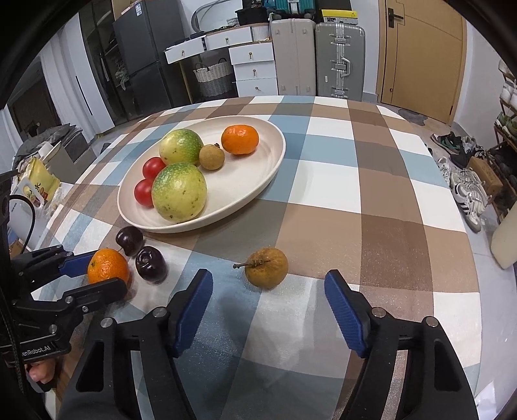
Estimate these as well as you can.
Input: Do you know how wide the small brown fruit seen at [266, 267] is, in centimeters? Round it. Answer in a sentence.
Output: The small brown fruit seen at [266, 267] has a width of 3 cm.
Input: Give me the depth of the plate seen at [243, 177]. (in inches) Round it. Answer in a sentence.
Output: In camera coordinates, the plate seen at [243, 177] has a depth of 8 in.
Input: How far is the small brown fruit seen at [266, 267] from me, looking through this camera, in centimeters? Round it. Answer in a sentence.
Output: Seen from the camera, the small brown fruit seen at [266, 267] lies at a depth of 11 cm.
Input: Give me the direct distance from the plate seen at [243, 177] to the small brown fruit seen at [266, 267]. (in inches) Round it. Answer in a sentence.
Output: From the plate seen at [243, 177] to the small brown fruit seen at [266, 267] it is 4 in.
